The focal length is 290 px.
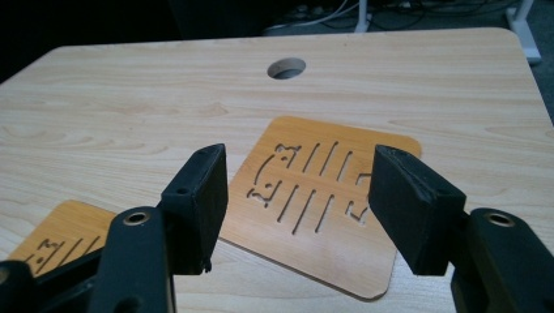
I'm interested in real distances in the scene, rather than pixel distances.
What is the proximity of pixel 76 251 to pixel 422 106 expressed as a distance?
0.328 m

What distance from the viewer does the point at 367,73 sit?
318 mm

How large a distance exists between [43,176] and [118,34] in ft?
3.795

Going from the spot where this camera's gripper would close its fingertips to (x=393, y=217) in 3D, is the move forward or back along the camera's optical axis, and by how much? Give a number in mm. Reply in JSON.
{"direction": "back", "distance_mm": 24}

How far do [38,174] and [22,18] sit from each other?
3.117 feet

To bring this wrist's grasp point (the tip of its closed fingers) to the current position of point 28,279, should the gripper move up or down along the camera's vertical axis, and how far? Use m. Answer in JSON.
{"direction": "down", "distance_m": 0.017}

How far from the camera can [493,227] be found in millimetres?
63

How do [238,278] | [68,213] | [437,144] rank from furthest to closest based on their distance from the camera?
[68,213]
[437,144]
[238,278]

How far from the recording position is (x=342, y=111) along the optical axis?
28.6 cm

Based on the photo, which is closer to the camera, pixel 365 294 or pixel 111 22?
pixel 365 294

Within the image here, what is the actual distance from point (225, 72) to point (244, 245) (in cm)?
25.6

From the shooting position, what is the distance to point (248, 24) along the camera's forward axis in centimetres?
167.2

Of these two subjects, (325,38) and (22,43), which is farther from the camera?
(22,43)

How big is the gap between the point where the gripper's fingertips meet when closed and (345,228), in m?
0.108

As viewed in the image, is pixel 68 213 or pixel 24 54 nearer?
pixel 68 213

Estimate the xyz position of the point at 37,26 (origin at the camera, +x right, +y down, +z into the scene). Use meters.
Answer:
(-0.815, -0.443, 0.963)

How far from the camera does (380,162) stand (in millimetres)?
96

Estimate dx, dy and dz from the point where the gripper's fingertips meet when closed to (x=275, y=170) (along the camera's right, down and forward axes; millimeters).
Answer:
(-10, 6, 136)

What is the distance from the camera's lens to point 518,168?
20.7 cm

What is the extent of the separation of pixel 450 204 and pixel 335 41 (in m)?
0.354

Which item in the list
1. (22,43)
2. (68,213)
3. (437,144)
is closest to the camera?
(437,144)

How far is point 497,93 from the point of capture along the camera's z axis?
10.25 inches

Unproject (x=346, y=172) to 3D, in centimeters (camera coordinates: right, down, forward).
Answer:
(5.7, 1.4, 23.2)

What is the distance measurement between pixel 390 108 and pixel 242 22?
1547mm

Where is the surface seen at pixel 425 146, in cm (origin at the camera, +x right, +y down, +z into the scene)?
(12.4, -0.8, 23.6)

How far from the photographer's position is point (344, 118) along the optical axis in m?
0.279

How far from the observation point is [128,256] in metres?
0.056
